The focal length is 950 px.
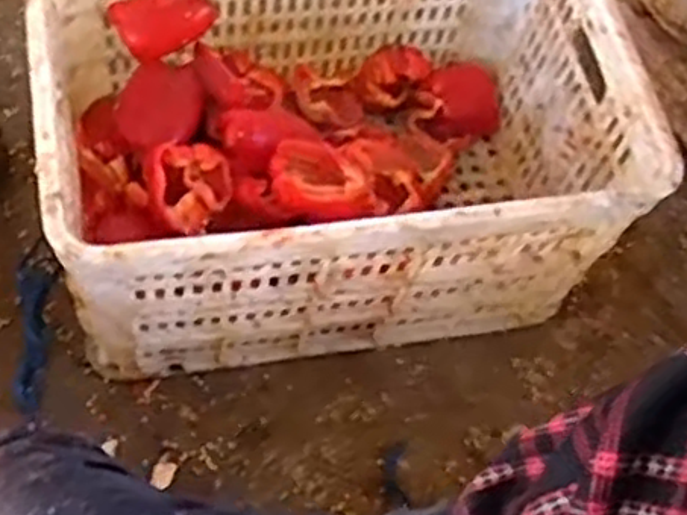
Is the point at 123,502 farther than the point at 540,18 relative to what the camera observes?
No

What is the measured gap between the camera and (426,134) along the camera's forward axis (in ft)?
3.529

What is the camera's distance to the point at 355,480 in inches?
37.20

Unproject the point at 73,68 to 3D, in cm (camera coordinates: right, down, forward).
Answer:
(-28.8, -20.2, 98.9)

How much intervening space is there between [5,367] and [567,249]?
0.561 m

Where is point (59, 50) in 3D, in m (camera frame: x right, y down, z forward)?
(-0.292, -0.213, 0.951)

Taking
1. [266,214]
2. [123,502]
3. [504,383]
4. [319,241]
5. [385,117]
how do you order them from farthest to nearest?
[385,117] > [504,383] > [266,214] > [319,241] > [123,502]

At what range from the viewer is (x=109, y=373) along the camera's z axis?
0.936 meters

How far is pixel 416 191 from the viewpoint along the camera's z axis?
101.9 centimetres

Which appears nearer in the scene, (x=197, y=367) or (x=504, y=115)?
(x=197, y=367)

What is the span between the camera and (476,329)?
1021 mm

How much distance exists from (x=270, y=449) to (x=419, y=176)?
1.141 ft

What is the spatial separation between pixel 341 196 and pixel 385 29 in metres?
0.246

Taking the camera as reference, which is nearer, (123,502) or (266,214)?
(123,502)

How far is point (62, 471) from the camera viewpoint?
0.458 meters

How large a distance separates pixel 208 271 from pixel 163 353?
0.609ft

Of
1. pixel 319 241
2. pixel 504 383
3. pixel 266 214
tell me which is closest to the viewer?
pixel 319 241

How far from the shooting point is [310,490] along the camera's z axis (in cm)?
93.0

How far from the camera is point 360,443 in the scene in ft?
3.138

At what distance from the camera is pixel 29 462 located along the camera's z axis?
0.457 meters

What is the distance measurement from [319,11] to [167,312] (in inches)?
15.17

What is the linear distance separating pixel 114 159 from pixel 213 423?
0.284m

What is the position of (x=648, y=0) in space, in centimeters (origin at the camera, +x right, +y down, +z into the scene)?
(33.4, -28.3, 106.2)
